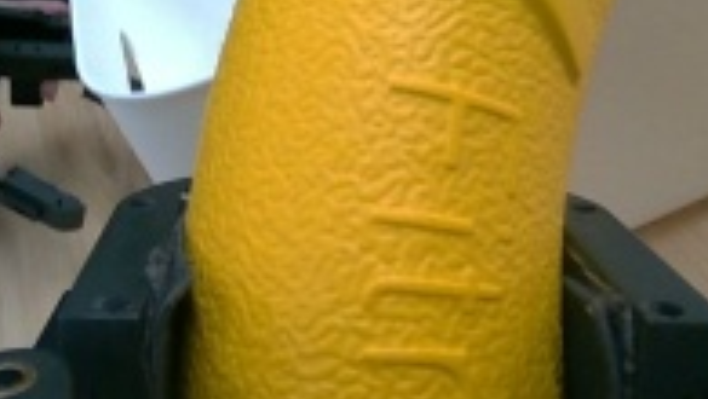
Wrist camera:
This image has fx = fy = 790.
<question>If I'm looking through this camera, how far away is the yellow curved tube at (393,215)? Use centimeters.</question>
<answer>approx. 7.3 centimeters</answer>
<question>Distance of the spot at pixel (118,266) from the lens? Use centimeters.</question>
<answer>approx. 7.9 centimeters</answer>
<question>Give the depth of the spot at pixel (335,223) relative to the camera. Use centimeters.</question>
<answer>approx. 7.3 centimeters</answer>
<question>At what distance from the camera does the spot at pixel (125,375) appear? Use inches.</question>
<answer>approx. 2.8 inches</answer>
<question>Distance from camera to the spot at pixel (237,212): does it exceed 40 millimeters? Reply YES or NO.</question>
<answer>YES</answer>
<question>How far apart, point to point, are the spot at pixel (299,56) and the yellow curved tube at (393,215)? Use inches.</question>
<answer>approx. 0.7 inches</answer>
